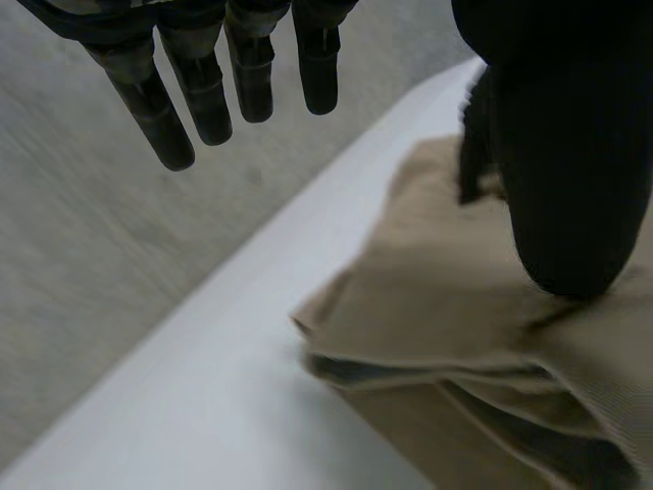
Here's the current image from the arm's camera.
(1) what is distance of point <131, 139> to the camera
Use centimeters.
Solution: 55.3 centimeters or so.
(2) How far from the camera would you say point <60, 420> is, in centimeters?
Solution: 49.6 centimeters, roughly.
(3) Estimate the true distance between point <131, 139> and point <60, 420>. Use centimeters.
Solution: They're about 37.6 centimeters apart.
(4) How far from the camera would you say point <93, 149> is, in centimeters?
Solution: Approximately 52.7 centimeters.
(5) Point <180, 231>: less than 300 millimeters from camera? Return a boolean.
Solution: False
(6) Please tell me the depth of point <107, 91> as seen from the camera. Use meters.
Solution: It's 0.537 meters away.
